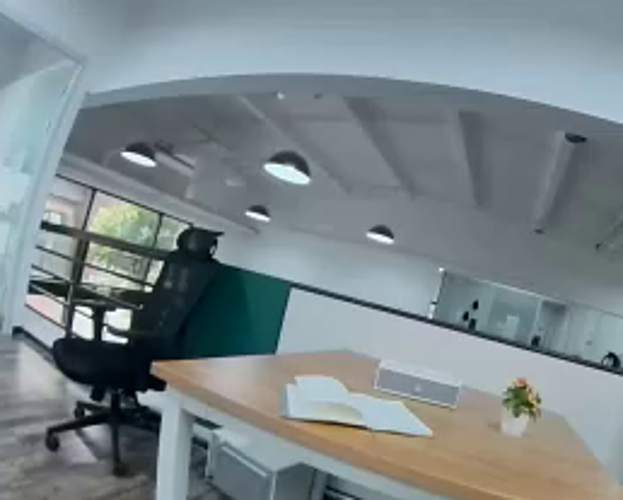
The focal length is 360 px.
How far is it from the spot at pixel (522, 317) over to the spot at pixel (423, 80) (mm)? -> 5230 mm.
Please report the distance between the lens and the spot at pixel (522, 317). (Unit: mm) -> 5576 mm.
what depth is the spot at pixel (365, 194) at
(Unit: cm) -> 715.4 cm.
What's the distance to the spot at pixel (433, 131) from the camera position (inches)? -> 191.0 in.
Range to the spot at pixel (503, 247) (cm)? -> 586.9 cm.
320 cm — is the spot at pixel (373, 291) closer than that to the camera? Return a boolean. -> False
